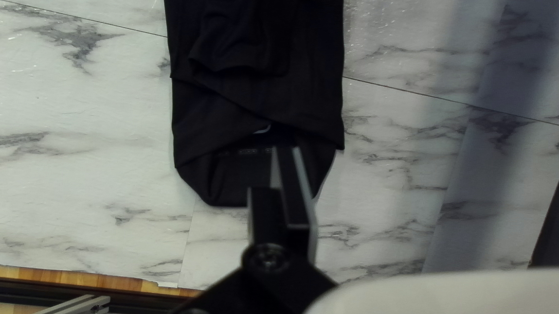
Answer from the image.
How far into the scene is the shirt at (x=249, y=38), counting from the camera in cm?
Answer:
49.9 centimeters
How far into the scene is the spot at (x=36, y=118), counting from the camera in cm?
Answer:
50.0 centimeters
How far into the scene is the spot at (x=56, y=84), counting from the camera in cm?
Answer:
49.9 centimeters
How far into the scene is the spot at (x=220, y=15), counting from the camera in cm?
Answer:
50.4 centimeters
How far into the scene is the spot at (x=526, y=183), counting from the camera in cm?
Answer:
69.2 centimeters
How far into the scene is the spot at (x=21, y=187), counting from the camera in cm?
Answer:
51.2 centimeters
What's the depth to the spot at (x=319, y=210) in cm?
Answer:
61.8 centimeters
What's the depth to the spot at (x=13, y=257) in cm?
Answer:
52.6 centimeters
